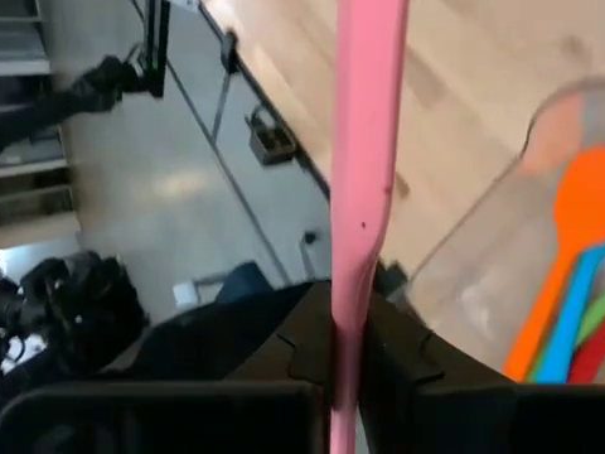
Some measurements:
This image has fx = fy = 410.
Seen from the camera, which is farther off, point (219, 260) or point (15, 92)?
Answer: My answer is point (15, 92).
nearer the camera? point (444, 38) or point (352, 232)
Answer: I'd say point (352, 232).
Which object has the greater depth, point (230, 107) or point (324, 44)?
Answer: Point (230, 107) sits farther back.
